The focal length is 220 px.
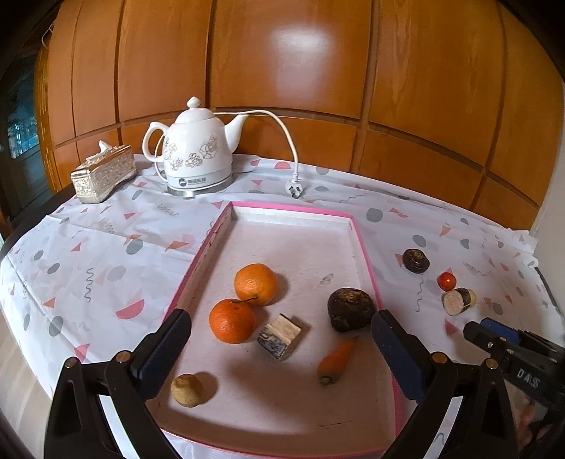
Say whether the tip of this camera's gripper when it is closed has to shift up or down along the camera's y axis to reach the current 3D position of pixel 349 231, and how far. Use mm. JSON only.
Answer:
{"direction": "up", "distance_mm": 56}

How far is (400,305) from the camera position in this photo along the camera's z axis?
0.220 m

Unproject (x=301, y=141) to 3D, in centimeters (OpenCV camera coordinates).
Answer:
(4.9, -24.5, 46.9)

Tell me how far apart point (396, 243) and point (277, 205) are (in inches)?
8.04

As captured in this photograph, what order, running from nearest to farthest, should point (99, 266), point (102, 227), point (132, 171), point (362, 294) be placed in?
point (362, 294)
point (99, 266)
point (102, 227)
point (132, 171)

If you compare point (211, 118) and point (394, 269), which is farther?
point (211, 118)

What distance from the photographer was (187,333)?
0.097m

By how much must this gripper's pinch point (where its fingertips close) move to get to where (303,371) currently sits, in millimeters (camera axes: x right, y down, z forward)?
(19, 68, 27)

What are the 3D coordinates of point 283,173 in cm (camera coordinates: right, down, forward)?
(0.5, -16.2, 47.1)

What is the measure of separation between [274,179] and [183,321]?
41.3 centimetres

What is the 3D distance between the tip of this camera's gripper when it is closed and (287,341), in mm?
41

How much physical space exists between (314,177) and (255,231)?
23.6 cm

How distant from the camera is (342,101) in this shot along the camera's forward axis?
387mm

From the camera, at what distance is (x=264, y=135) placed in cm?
47.4

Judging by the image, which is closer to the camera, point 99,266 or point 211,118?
point 99,266

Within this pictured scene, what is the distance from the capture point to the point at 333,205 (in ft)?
1.188

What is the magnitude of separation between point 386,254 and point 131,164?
634 millimetres

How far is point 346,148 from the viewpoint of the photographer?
454mm

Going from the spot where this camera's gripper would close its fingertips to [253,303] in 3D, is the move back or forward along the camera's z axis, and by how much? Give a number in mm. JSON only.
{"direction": "forward", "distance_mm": 64}

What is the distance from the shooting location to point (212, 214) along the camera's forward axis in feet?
1.088

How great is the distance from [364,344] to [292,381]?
0.076 metres

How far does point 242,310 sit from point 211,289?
70mm

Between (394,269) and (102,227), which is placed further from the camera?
(102,227)

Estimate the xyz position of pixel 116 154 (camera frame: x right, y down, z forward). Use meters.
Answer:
(-0.415, -0.230, 0.395)

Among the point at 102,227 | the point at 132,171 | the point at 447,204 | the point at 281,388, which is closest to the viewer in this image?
the point at 281,388

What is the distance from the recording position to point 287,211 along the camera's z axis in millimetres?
318

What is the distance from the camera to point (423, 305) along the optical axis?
0.726ft
